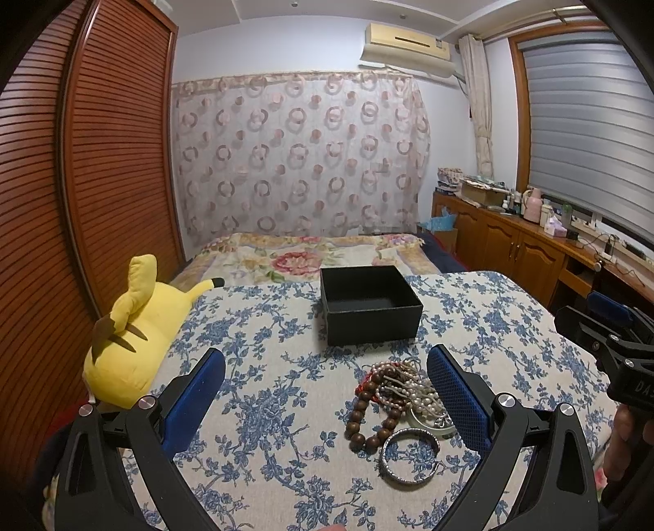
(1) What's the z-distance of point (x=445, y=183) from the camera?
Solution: 2084 mm
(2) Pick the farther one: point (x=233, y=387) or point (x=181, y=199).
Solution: point (x=181, y=199)
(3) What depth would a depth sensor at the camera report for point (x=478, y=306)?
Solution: 398 mm
